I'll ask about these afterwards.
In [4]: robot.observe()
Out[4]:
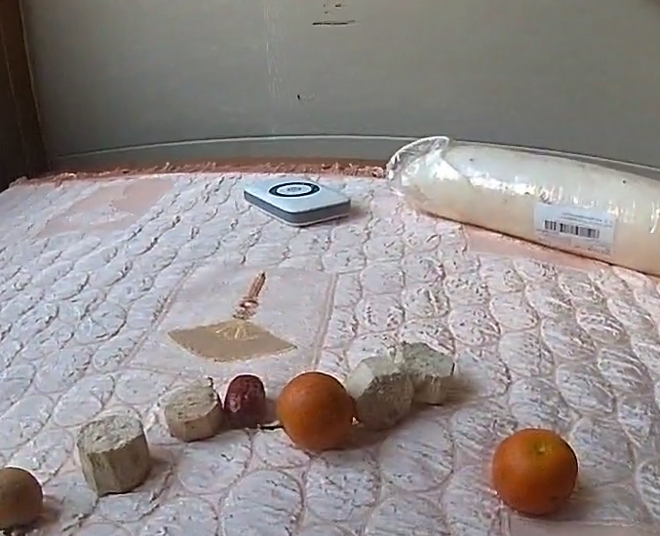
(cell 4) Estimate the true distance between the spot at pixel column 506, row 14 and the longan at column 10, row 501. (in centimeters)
about 74.6 centimeters

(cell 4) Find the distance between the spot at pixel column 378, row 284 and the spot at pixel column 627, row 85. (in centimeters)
about 55.0 centimeters

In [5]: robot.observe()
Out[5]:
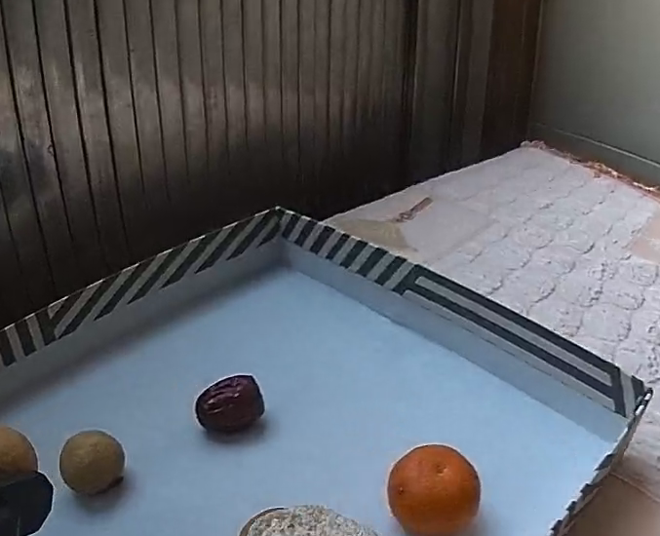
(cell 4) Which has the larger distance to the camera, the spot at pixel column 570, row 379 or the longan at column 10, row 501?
the spot at pixel column 570, row 379

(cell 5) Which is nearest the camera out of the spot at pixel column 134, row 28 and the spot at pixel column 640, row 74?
the spot at pixel column 134, row 28

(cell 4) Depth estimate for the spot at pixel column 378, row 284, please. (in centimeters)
about 38.5 centimeters

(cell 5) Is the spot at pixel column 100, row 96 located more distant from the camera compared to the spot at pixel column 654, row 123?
no

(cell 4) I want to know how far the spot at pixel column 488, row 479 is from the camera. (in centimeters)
about 22.7 centimeters

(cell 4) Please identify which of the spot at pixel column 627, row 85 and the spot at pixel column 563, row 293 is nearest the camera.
the spot at pixel column 563, row 293

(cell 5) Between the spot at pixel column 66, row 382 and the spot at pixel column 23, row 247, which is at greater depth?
the spot at pixel column 23, row 247

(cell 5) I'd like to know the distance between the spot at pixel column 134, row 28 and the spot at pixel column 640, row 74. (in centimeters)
about 61.5 centimeters

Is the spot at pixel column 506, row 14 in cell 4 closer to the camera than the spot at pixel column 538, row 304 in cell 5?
no

